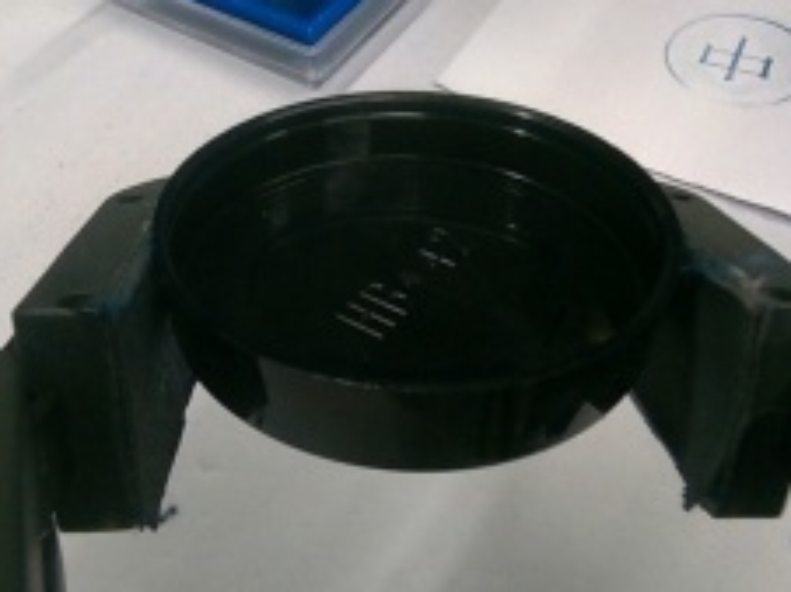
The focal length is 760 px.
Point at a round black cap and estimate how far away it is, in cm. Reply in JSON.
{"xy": [414, 274], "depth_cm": 10.9}
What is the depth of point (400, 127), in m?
0.12
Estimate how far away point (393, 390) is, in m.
0.07
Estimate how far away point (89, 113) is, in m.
0.22
